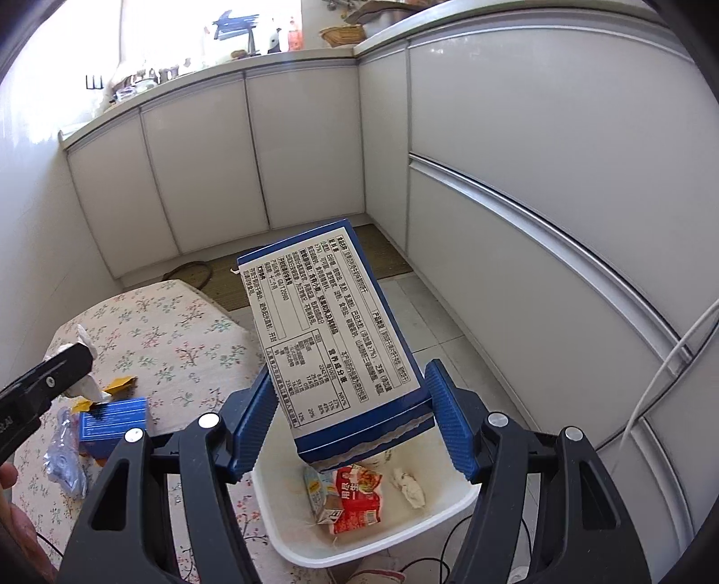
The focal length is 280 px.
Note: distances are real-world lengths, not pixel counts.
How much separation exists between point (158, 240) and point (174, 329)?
0.748m

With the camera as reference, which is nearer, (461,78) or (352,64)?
(461,78)

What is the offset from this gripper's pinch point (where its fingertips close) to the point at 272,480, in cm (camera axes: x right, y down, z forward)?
(-10.0, 18.8, 14.6)

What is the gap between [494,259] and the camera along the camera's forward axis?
1.492 ft

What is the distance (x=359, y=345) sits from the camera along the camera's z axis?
107mm

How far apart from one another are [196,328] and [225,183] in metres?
0.691

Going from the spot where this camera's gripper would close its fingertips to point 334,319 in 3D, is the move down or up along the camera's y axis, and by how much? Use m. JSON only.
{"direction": "up", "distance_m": 0.028}

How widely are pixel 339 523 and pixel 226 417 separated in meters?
0.425

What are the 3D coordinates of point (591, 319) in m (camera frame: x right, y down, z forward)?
(0.314, 0.029, 0.266)

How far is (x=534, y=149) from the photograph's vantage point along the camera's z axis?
11.33 inches

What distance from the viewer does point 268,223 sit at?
104.2cm

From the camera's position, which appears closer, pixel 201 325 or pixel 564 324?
pixel 564 324

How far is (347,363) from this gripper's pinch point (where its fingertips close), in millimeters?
28

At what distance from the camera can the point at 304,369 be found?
0.103m

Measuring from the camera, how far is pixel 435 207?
60.9 centimetres

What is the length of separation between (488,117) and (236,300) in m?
0.870

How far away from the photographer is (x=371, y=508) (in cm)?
35.7

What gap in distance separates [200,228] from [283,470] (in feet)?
3.111

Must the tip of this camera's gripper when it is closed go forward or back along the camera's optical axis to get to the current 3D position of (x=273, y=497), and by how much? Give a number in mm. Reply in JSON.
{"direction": "forward", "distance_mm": 110}

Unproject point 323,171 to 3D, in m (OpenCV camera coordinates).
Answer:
(-0.117, -0.478, 0.975)

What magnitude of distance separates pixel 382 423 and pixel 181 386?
348 mm

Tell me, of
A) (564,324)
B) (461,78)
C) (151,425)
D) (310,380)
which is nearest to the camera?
(310,380)

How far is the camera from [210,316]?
44.2 centimetres

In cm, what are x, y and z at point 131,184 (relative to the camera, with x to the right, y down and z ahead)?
(-84.0, -42.7, 72.9)

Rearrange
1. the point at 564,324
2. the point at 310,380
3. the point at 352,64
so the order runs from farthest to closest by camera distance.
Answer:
the point at 352,64
the point at 564,324
the point at 310,380

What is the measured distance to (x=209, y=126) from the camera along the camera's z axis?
2.390ft

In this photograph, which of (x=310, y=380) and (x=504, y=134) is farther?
(x=504, y=134)
